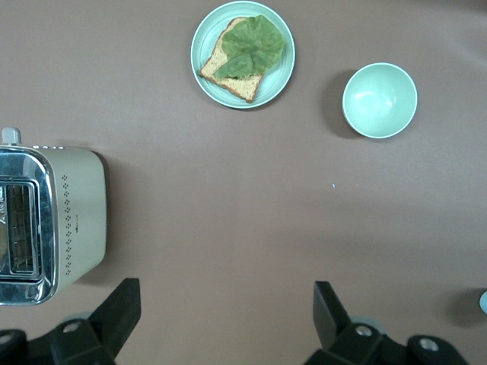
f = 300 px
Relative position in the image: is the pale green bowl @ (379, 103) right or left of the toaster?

right

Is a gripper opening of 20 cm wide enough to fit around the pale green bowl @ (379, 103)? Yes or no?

Yes

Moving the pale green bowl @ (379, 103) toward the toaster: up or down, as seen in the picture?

down

